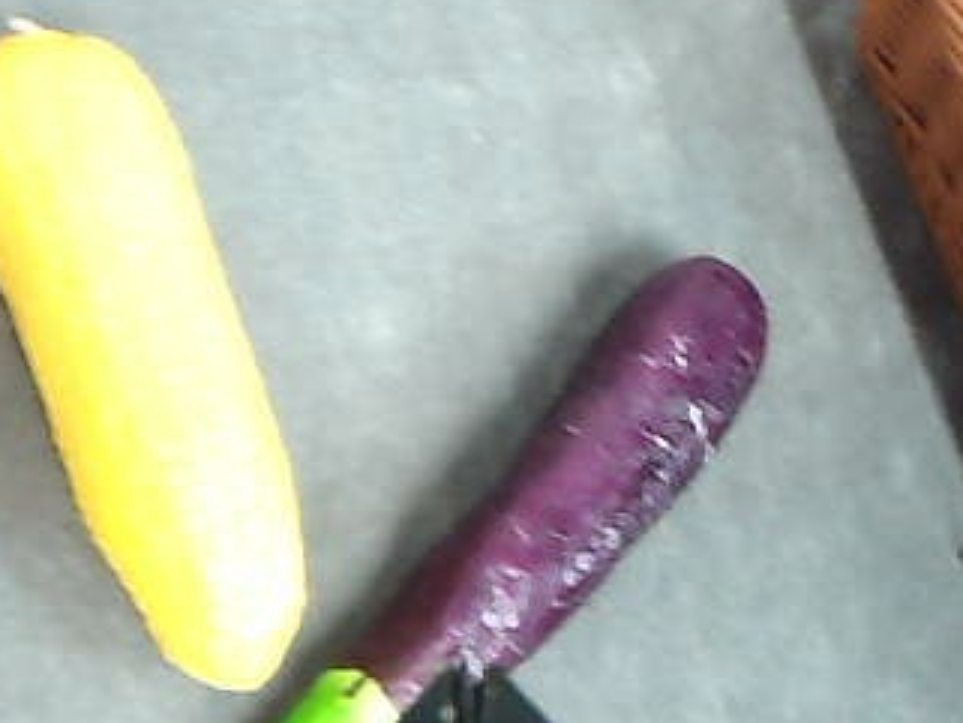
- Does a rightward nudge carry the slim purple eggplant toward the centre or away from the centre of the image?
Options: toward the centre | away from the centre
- away from the centre
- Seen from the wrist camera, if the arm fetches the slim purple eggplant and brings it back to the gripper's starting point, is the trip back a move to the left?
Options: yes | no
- yes
